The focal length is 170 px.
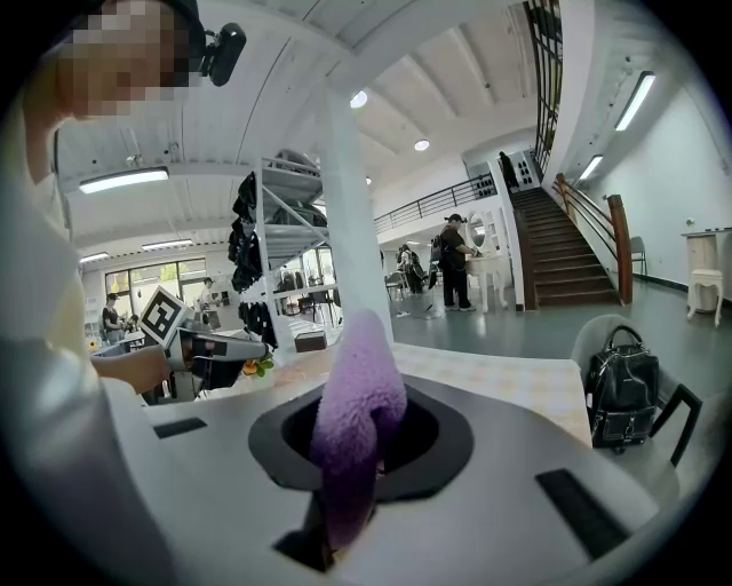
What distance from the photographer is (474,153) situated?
4182 mm

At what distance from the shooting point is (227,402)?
33.5 centimetres

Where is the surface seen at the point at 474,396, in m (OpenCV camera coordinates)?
(0.202, 0.202, 0.270)

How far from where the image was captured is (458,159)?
4.604 m

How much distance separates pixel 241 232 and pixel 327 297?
2219 mm

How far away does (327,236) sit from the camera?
1.253 meters

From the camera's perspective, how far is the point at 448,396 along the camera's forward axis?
11.42 inches

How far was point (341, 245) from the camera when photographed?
3.543ft

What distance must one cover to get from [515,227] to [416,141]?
4.905m

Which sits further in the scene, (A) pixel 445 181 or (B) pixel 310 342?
(A) pixel 445 181

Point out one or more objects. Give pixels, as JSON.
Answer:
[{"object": "fluffy purple cloth", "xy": [358, 389]}]

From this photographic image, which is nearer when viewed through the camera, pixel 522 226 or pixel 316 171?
pixel 316 171

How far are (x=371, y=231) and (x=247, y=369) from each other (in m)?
1.068

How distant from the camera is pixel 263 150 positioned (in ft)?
5.341

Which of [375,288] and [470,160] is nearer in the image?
[375,288]

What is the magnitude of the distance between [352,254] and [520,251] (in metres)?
2.402

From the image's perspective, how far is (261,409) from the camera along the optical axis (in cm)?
32.1

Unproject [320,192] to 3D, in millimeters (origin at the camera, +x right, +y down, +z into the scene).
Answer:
(-432, -892, 1410)
